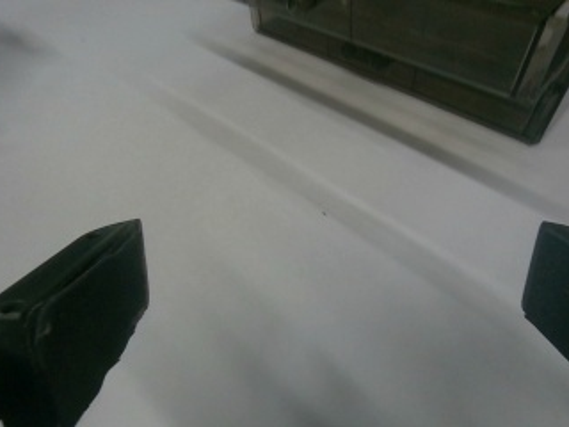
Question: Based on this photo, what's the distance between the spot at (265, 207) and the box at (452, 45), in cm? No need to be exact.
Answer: They're about 11 cm apart.

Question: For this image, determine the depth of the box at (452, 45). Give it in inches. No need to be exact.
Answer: It's roughly 5 in from the lens.

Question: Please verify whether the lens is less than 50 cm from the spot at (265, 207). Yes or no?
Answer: Yes.

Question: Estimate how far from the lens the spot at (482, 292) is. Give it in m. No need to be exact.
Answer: 0.16 m from the camera.

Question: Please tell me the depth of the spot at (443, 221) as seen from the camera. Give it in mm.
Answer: About 188 mm from the camera.

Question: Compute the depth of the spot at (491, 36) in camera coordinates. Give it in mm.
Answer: It's 128 mm away.

